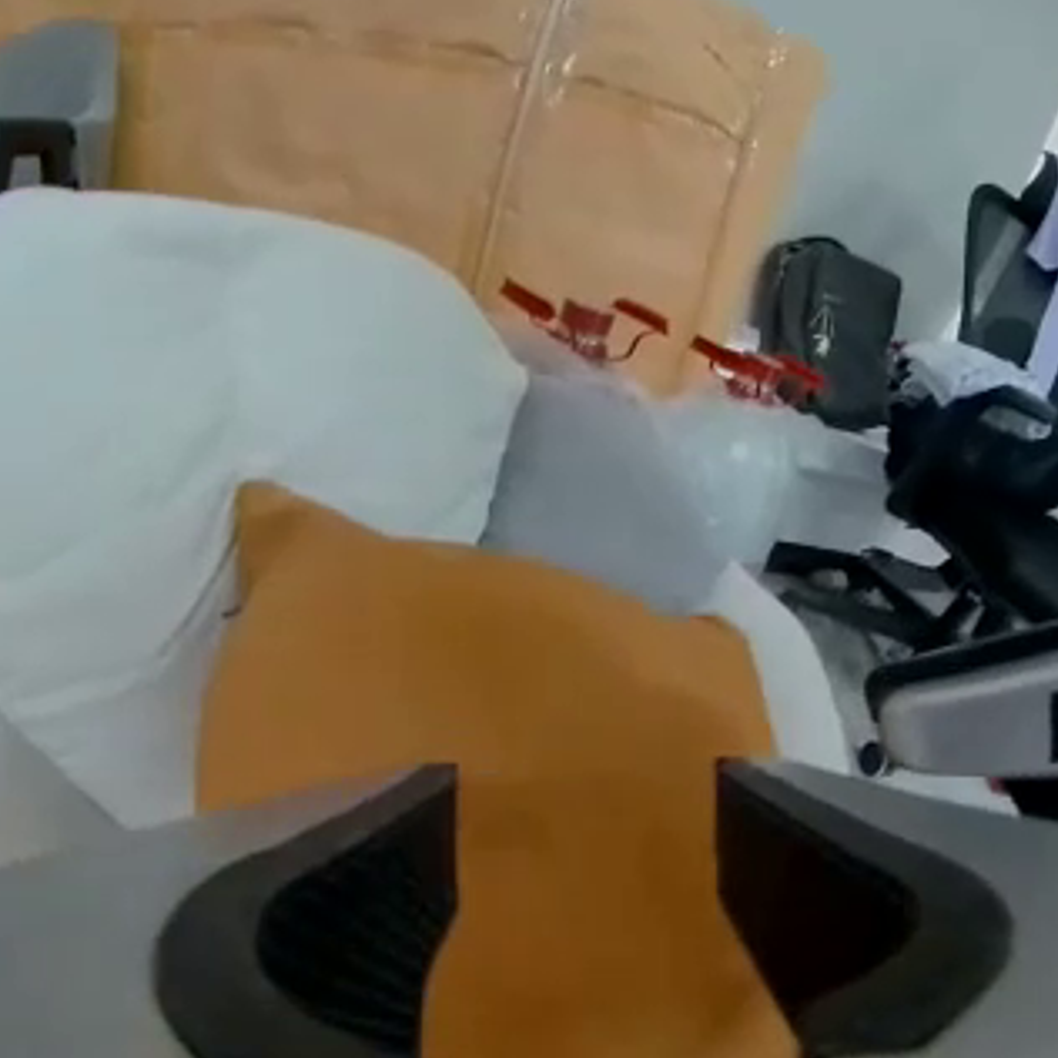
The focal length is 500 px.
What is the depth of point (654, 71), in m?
0.571
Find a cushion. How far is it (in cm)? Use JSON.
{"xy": [594, 500], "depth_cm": 40.7}
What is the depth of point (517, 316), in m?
0.531
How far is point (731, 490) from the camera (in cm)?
66.4
